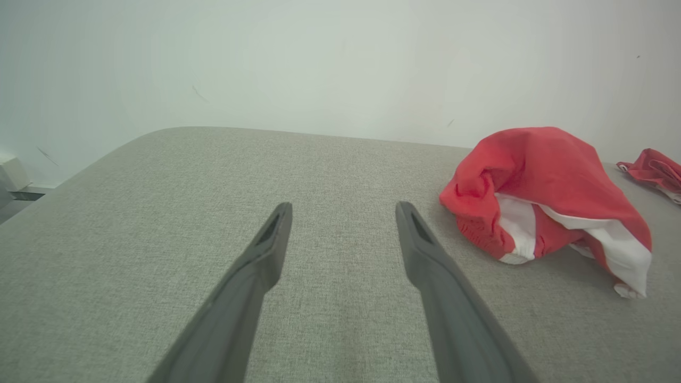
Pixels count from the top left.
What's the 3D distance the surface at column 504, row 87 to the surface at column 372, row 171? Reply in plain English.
approx 47.1 centimeters
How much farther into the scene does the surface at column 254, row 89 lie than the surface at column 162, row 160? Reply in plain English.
It's 24.0 centimeters farther away.
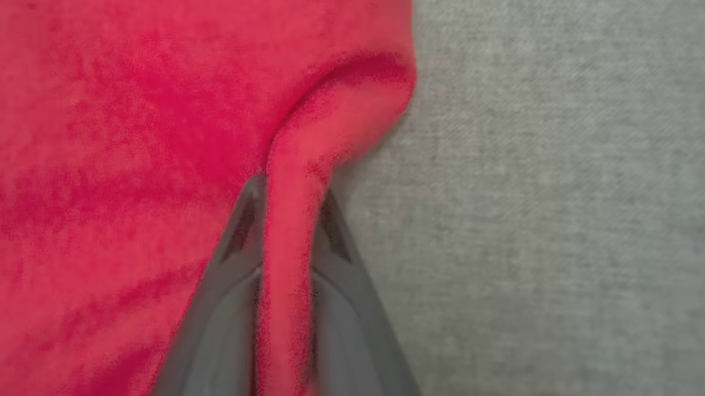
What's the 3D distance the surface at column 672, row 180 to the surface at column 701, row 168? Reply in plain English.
approx 0.6 centimeters
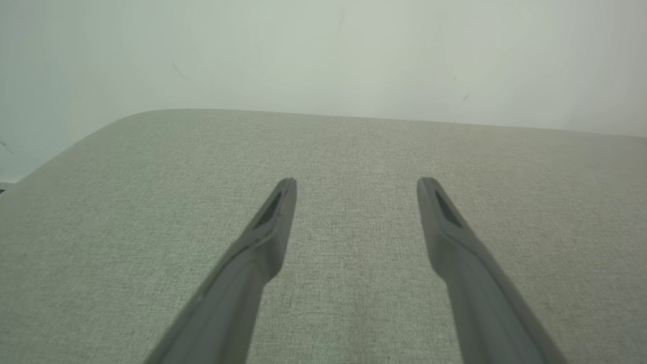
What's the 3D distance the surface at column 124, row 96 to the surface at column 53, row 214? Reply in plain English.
approx 47.5 centimeters
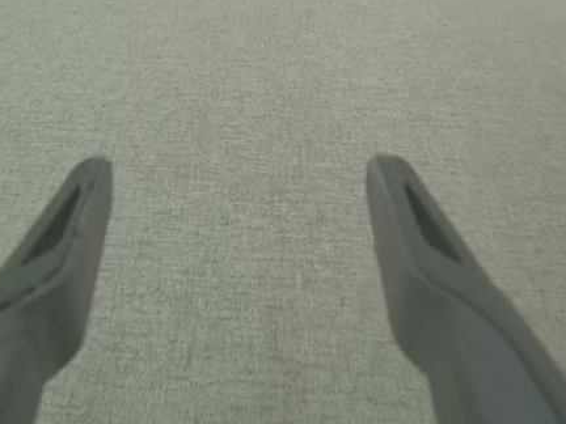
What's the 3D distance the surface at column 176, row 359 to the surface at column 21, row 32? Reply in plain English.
approx 22.5 centimeters
